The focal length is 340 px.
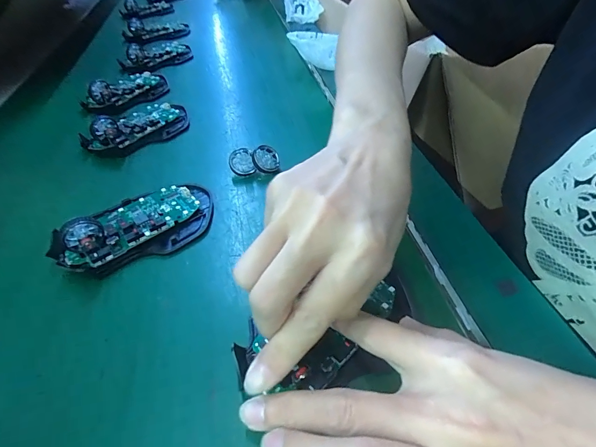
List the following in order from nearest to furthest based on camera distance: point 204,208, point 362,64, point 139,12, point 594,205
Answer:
point 594,205 → point 362,64 → point 204,208 → point 139,12

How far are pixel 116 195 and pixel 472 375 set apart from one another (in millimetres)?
482

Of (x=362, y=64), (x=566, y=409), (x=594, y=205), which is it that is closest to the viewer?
(x=566, y=409)

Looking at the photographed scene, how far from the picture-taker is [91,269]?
0.755 feet

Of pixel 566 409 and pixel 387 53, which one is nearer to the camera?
pixel 566 409

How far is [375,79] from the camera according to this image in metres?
0.226

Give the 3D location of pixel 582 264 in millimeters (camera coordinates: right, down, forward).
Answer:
(149, 21, 179)

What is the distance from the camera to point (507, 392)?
11.9cm

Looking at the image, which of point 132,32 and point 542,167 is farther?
point 132,32

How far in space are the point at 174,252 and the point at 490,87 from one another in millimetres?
342

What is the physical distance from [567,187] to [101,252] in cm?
28.2

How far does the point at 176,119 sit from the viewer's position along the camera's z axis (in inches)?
15.03

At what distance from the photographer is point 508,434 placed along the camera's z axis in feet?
0.371

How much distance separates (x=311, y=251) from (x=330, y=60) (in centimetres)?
41.1

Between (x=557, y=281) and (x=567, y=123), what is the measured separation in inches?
3.54

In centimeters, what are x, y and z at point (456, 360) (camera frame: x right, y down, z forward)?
(6.0, 5.2, 12.9)

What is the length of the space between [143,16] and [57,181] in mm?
455

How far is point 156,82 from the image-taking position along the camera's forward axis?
450 millimetres

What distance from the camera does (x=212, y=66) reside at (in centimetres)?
52.3

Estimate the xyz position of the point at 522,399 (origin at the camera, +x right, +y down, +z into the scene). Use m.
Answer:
(0.077, 0.061, 0.117)

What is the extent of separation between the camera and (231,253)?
258 mm

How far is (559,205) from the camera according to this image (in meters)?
0.185

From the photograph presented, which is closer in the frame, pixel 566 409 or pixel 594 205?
pixel 566 409
